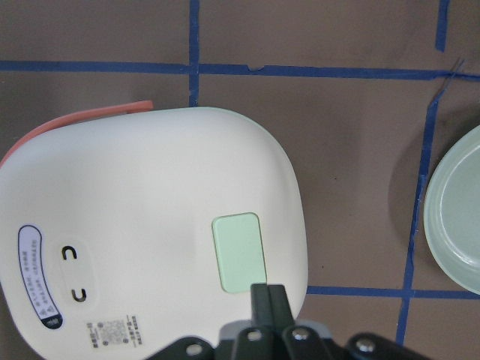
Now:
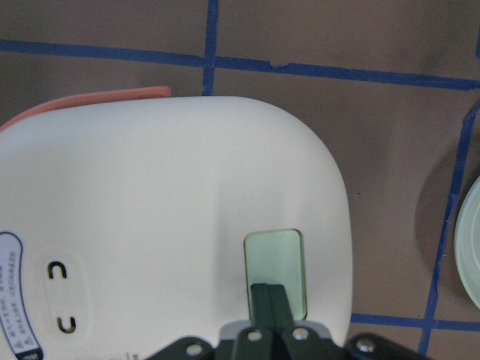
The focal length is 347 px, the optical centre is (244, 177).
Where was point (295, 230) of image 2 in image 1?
[253, 214]
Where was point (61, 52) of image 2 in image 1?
[63, 68]
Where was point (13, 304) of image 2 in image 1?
[36, 280]
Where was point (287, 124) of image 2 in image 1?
[244, 128]
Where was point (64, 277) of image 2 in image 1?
[75, 258]
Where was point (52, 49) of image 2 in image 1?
[54, 67]
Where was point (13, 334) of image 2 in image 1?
[38, 304]
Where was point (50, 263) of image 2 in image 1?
[63, 248]
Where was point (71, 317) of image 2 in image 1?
[82, 289]
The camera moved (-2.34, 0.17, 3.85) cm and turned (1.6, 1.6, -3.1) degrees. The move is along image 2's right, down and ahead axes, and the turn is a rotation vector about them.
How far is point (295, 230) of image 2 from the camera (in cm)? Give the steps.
In image 1: (253, 214)
Lens distortion: small
Without the rotation = (253, 214) rotated by (-1.6, -1.6, 3.1) degrees = (241, 224)
Parallax in x = 241 - 295 = -54 px
Pixels from centre = 241 - 244 = -3 px
Depth = (focal length · move right - pixels from centre · move ahead) / parallax = (347 · (-2.34) - (-3) · 3.85) / (-54) = (-811.98 - (-11.55)) / (-54) = -800.43 / (-54) = 14.8 cm
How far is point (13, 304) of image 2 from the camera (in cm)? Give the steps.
In image 1: (36, 280)
Lens distortion: small
Without the rotation = (36, 280) rotated by (-1.6, -1.6, 3.1) degrees = (15, 281)
Parallax in y = 281 - 304 = -23 px
Pixels from centre = 281 - 177 = 104 px
Depth = (focal length · move down - pixels from centre · move ahead) / parallax = (347 · 0.17 - 104 · 3.85) / (-23) = (58.99 - 400.4) / (-23) = -341.41 / (-23) = 14.8 cm
